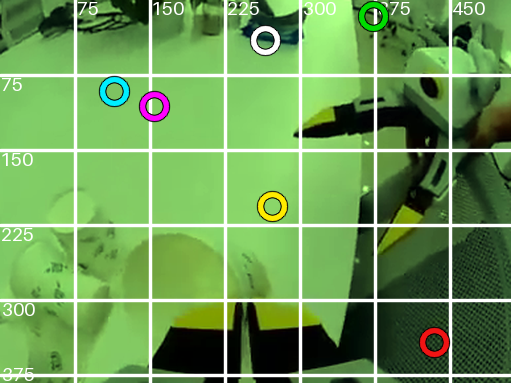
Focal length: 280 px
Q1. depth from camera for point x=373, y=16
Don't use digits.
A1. Three hundred ninety-two centimetres.

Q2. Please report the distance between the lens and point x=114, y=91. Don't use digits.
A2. Forty-eight centimetres.

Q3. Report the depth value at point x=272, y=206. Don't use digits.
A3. Thirty-five centimetres.

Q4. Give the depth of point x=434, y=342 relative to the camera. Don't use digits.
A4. Twenty-one centimetres.

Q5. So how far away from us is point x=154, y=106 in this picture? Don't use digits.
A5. Forty-five centimetres.

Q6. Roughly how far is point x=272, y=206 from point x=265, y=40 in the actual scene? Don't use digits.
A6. Fifty-six centimetres.

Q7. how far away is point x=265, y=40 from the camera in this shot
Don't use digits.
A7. Seventy centimetres.

